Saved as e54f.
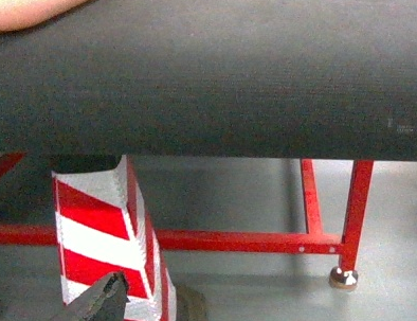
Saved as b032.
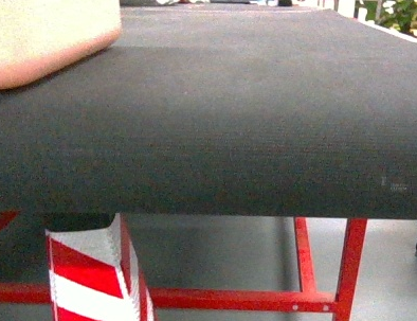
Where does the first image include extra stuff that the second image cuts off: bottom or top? bottom
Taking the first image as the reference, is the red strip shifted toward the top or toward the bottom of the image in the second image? toward the bottom
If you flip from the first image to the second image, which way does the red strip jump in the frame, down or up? down
